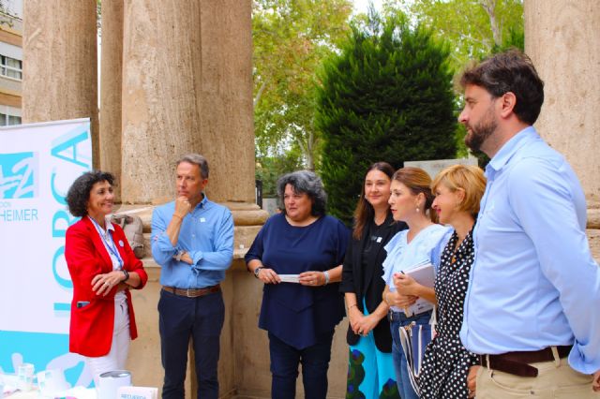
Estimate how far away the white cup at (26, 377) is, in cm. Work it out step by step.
Edges: (25, 363), (25, 391)
Physical span ~ 16.2 cm
Span in the image = 391 - 363 = 28 px
Focal length ~ 570 px
Distance = focal length * physical span / span in the image = 570 * 16.2 / 28 = 329.8 cm
